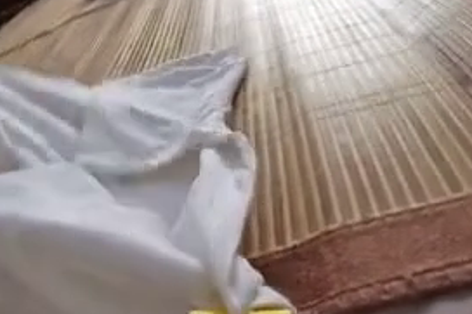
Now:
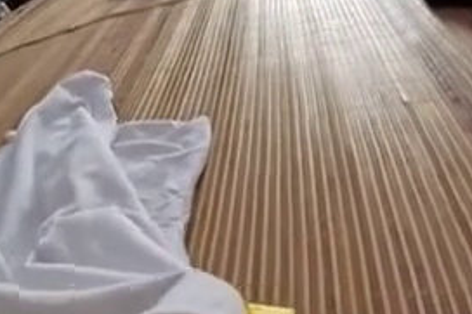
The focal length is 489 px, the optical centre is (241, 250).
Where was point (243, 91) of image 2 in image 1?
[201, 46]
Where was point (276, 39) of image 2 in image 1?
[232, 2]
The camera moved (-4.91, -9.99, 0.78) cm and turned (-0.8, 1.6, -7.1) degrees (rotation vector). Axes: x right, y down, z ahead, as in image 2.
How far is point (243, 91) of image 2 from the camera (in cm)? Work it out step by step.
In image 1: (201, 46)
Lens distortion: too large to triangulate
Depth by eye ≈ 73.6 cm
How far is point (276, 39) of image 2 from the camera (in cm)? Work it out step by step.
In image 1: (232, 2)
Lens distortion: too large to triangulate
Depth by eye ≈ 87.0 cm
